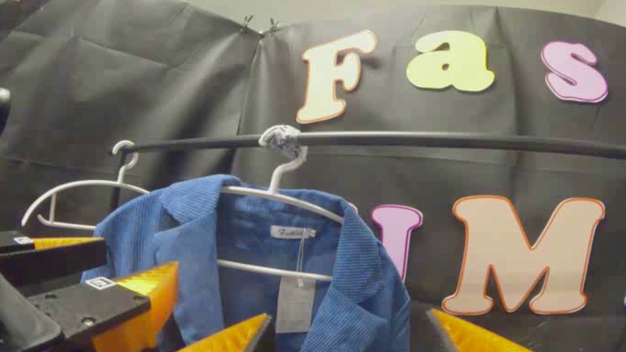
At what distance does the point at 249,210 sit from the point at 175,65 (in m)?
0.789

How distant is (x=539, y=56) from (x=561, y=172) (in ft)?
1.423

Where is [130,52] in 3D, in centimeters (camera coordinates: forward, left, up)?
(70.6, 57.9, 44.1)

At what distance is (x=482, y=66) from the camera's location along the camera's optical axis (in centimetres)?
68.2

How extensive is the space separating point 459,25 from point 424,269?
2.863 ft

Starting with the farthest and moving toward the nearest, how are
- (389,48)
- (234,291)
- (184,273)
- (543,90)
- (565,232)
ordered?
(389,48) → (543,90) → (565,232) → (234,291) → (184,273)

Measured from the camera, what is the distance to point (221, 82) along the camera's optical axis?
996 mm

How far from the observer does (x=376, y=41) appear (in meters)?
0.894

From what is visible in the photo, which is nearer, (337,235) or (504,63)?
(337,235)

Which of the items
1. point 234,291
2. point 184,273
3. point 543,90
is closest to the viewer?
point 184,273

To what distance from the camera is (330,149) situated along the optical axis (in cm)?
82.3

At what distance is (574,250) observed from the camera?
1.429ft

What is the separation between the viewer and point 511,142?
261mm

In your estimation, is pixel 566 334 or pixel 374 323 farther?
pixel 566 334

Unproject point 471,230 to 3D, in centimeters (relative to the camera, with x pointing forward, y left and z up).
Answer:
(55.4, -34.1, -13.2)

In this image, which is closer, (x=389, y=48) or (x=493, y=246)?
(x=493, y=246)

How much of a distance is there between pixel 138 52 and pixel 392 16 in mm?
884

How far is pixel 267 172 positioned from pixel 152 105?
437 millimetres

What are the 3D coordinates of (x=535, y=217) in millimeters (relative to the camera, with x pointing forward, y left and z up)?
(505, -489, -96)

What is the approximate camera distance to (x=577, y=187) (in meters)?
0.467

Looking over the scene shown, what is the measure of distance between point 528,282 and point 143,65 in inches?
48.82

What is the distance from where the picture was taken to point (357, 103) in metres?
0.835

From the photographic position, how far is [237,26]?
1.118 metres
